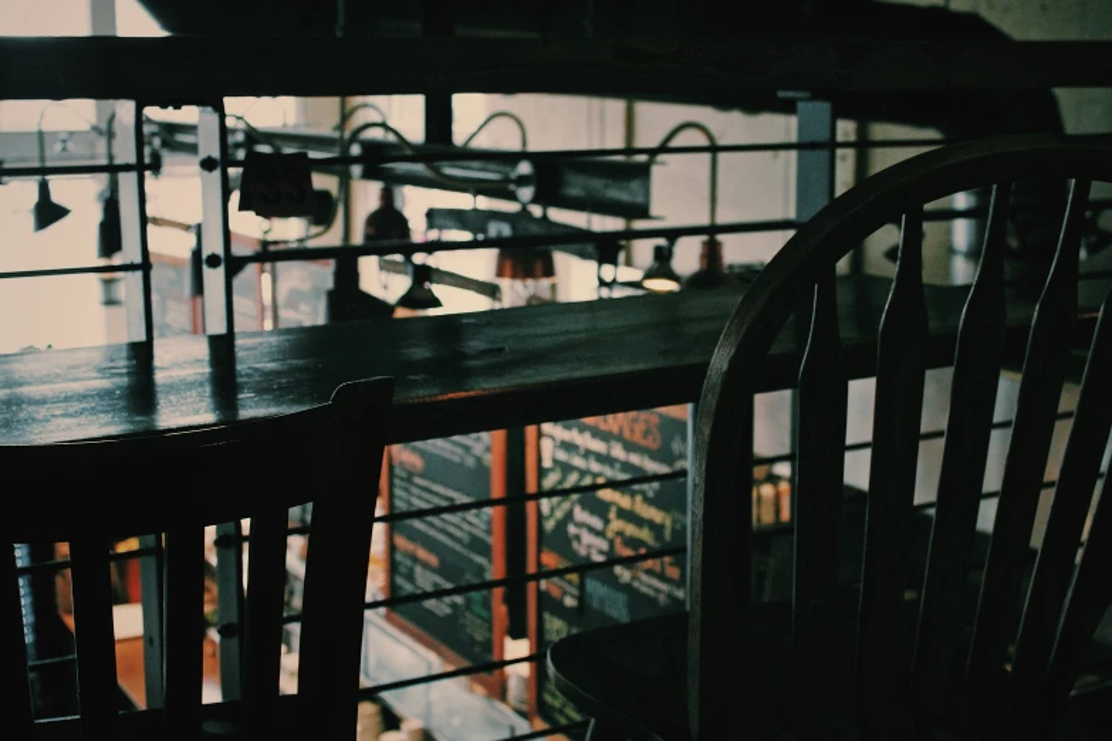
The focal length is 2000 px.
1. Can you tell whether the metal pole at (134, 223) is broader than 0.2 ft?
nope
